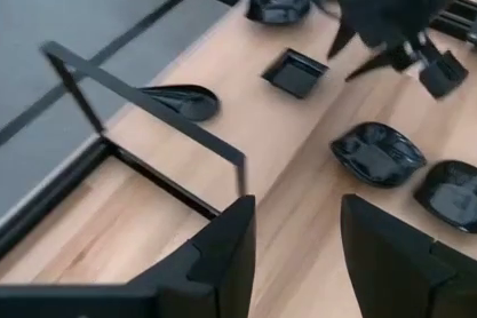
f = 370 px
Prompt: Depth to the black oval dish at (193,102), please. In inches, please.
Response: 16.8

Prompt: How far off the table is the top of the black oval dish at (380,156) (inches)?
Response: 1.2

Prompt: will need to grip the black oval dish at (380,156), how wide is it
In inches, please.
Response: 3.4

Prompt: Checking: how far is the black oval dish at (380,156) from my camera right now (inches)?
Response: 16.7

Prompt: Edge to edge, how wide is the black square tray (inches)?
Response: 2.3

